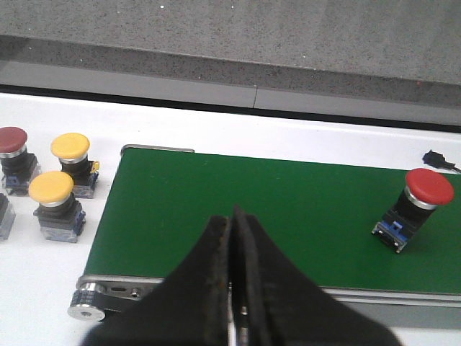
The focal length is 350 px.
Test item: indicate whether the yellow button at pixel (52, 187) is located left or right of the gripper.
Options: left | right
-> left
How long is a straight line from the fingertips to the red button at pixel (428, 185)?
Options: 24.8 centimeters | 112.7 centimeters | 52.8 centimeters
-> 24.8 centimeters
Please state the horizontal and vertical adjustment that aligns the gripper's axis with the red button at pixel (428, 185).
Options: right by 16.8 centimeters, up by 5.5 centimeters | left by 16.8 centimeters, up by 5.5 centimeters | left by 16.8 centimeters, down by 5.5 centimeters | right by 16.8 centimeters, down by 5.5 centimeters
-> right by 16.8 centimeters, down by 5.5 centimeters
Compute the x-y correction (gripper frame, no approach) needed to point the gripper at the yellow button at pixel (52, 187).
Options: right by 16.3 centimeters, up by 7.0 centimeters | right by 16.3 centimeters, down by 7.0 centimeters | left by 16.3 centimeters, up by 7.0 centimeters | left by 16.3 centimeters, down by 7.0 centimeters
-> left by 16.3 centimeters, down by 7.0 centimeters
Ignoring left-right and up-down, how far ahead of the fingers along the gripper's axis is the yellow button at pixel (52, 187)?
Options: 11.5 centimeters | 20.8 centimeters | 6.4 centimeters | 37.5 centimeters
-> 20.8 centimeters
